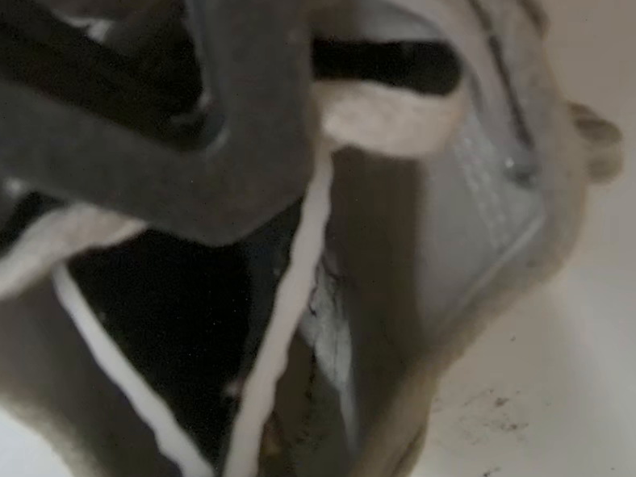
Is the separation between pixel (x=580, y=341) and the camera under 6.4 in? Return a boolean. false
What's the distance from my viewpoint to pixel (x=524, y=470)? 9.5 in
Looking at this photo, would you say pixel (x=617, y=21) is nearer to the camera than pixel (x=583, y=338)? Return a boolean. true
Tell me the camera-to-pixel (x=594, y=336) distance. 8.8 in
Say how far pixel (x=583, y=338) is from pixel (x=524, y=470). 2.2 in
